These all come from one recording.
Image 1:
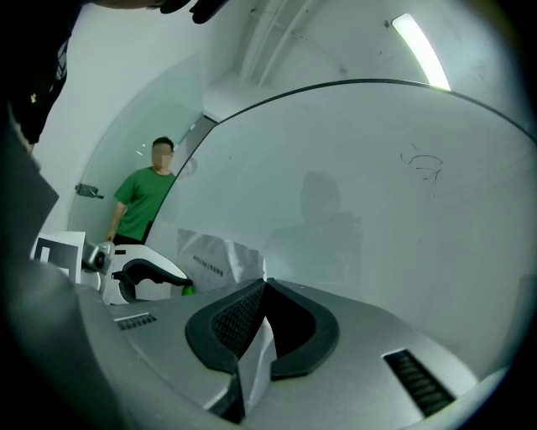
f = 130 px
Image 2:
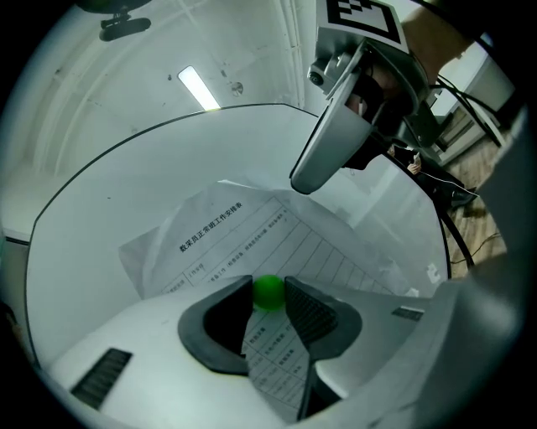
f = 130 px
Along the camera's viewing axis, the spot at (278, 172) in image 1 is 6.0 inches out.
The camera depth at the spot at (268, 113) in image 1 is 10.2 inches.
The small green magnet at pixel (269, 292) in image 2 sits 4.0 inches from the camera.
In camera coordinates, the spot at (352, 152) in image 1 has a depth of 4.4 inches.
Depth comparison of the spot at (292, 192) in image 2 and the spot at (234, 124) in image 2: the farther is the spot at (234, 124) in image 2.
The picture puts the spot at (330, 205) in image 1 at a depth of 4.0 inches.
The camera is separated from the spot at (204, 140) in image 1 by 18.6 inches.
